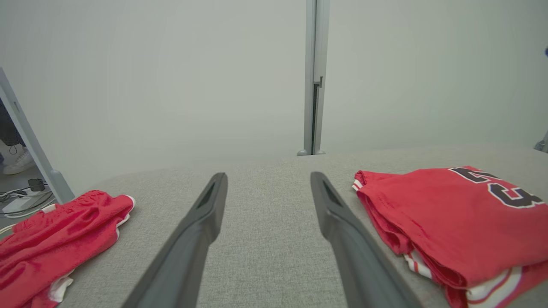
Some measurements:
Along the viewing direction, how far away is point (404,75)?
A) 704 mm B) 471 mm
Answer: A
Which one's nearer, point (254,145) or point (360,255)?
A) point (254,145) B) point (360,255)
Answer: B
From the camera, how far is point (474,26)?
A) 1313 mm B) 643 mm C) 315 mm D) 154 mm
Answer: B
